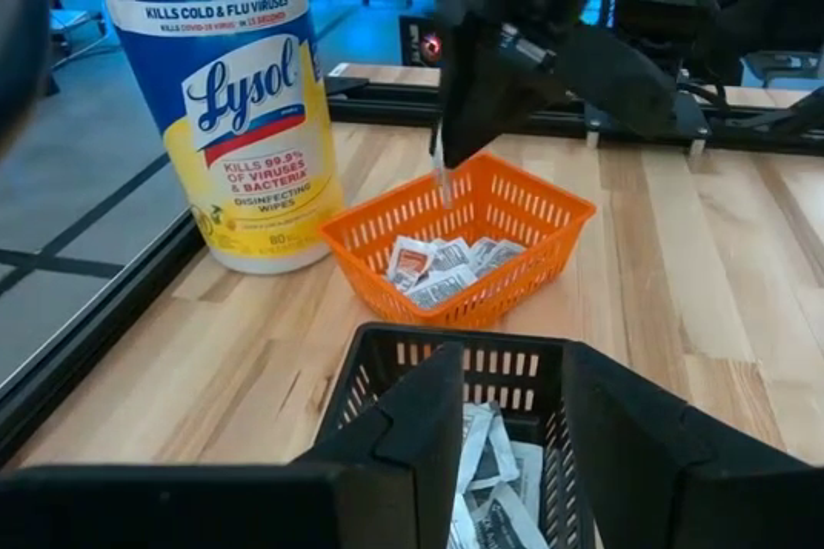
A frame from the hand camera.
Measuring sideways from the orange basket at <548, 208>, which edge of the frame, left or right, could a ruler reach only in the longest distance?
Left.
Gripper yanks the tall white canister sideways, camera view: which way does it go, left or right?
Right.
